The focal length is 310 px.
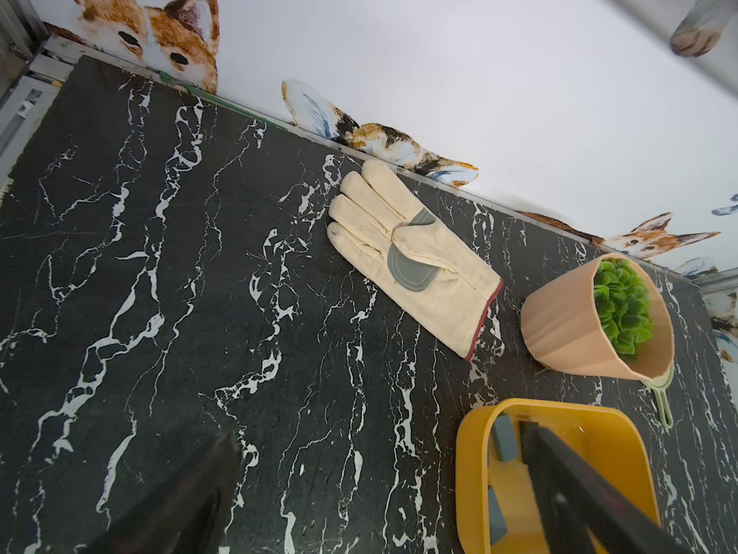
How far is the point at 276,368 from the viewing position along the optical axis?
1.013ft

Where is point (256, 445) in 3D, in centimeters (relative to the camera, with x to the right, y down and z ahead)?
(-9.9, 14.0, 28.6)

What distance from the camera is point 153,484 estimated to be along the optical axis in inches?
10.07

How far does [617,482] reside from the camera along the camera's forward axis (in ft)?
1.225

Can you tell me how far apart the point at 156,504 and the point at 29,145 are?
1.242ft

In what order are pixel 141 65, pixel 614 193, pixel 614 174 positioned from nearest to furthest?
1. pixel 141 65
2. pixel 614 174
3. pixel 614 193

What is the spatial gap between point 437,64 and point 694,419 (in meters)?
0.684

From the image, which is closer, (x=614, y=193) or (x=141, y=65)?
(x=141, y=65)

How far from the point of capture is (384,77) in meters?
0.345

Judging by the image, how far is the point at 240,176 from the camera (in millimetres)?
352

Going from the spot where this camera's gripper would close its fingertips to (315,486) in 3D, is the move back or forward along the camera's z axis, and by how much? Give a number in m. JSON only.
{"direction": "forward", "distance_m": 0.195}

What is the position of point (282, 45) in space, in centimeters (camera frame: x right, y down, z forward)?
(-9.0, -23.0, 33.1)

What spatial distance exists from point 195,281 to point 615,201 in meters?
0.603

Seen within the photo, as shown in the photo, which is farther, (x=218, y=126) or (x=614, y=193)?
(x=614, y=193)

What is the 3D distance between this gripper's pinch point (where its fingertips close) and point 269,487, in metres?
0.240

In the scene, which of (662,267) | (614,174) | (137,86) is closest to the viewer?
(137,86)

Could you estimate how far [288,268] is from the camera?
34.1 cm

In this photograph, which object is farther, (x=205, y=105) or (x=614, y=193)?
(x=614, y=193)

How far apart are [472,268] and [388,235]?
0.125m

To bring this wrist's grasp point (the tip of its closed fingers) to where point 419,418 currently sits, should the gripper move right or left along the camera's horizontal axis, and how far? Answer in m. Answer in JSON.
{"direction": "right", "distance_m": 0.050}

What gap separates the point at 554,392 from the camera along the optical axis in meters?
0.417

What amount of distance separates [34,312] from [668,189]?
75.7 centimetres

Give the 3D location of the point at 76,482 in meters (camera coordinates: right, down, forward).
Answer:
(-0.213, 0.141, 0.242)

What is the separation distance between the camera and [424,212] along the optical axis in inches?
16.08

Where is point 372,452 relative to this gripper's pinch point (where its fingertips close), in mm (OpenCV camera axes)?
(-1, 117, 220)

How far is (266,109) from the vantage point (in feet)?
1.324

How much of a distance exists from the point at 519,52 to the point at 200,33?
330 mm
